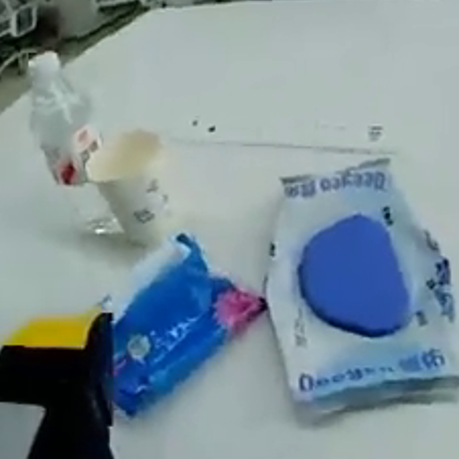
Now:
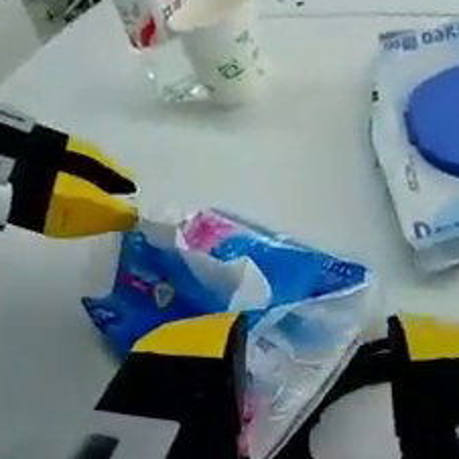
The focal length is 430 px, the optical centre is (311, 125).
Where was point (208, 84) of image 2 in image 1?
[123, 222]
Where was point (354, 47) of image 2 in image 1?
[261, 180]
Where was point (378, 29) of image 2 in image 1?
[282, 169]
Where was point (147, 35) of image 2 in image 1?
[67, 175]
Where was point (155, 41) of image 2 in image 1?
[74, 181]
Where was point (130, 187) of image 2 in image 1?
hidden
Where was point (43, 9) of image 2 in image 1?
out of view
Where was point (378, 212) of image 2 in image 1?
[272, 360]
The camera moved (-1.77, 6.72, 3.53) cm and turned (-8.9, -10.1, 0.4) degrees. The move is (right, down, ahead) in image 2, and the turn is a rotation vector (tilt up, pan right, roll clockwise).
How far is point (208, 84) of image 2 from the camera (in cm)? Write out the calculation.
Match in image 1: (123, 222)
Lens distortion: too large to triangulate
Estimated depth ≈ 35.3 cm
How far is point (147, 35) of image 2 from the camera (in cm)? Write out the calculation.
Match in image 1: (67, 175)
Lens distortion: too large to triangulate
Estimated depth ≈ 34.3 cm
